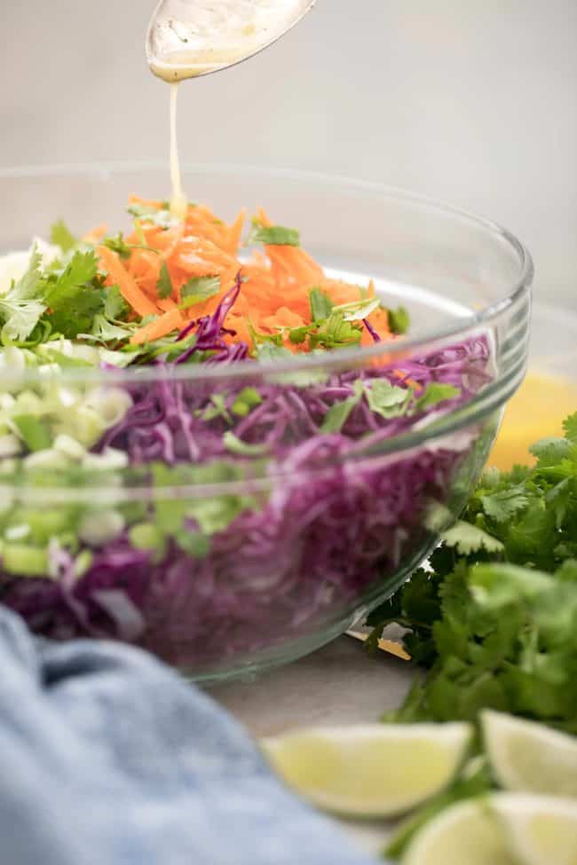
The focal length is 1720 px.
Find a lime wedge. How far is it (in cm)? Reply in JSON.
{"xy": [370, 764], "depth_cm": 46.0}
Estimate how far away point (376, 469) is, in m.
0.494
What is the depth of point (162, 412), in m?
0.487
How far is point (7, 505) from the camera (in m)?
0.471
